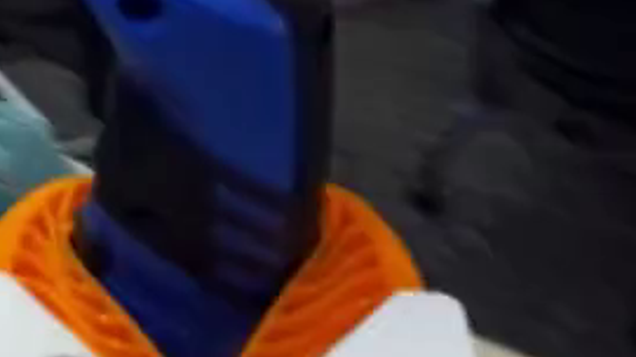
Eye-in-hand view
How far off is the spot at <36, 81> from whoever took this picture? No need to be exact.

about 2.5 m

What's the z-distance of the spot at <559, 250> from the camera? No need to be exact.

about 2.2 m

Is the blue screwdriver at pixel <210, 153> or the spot at <489, 135> the nearer one?

the blue screwdriver at pixel <210, 153>

How far away does the spot at <364, 170> sit from the point where this was shot? No need to be exact.

about 2.5 m

need distance the blue screwdriver at pixel <210, 153> to the spot at <364, 170>
No need to be exact.

about 2.4 m

Which is the far one, the spot at <418, 36> or the spot at <160, 128>?

the spot at <418, 36>

How far apart, point to point, are the spot at <489, 135> and the spot at <210, 231>? No need to be exact.

about 2.6 m

